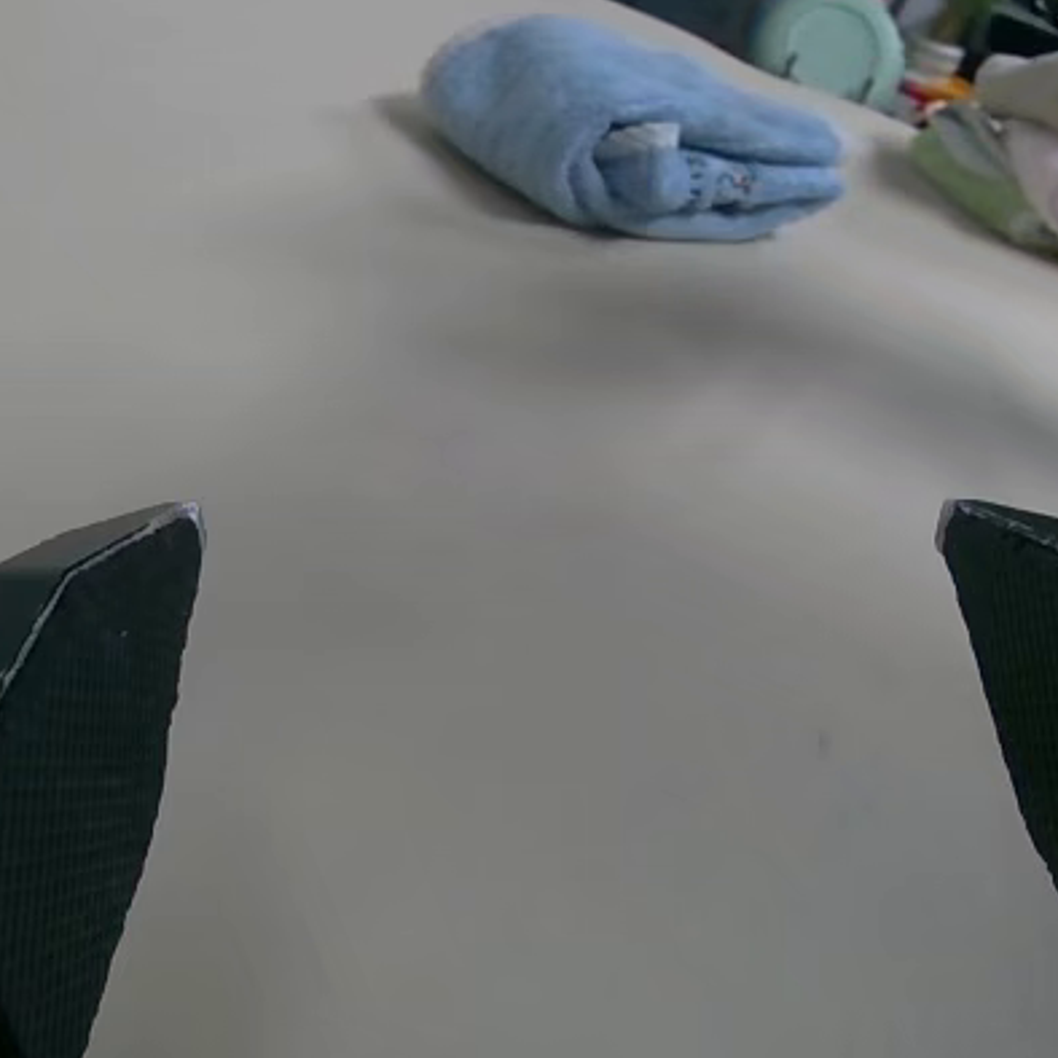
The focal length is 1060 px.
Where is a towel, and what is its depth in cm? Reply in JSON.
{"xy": [621, 135], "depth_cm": 39.2}
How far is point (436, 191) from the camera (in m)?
0.392
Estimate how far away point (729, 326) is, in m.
0.368
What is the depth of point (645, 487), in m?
0.264
